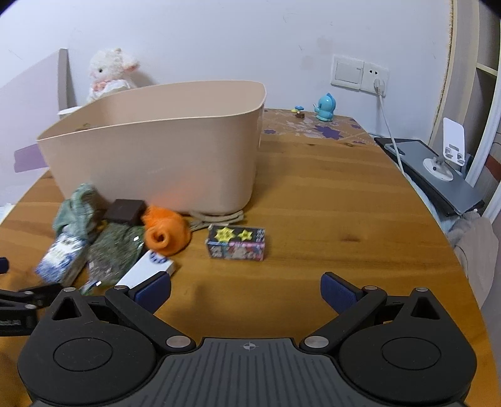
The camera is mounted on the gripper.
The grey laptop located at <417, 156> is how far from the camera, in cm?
About 49.9 cm.
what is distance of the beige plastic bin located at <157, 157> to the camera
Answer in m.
Somewhere near 0.197 m.
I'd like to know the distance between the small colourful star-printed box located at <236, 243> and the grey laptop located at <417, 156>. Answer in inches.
It's about 22.9 in.
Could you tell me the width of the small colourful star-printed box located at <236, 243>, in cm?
Maybe 3.2 cm.
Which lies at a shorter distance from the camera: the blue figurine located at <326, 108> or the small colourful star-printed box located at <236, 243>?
The small colourful star-printed box.
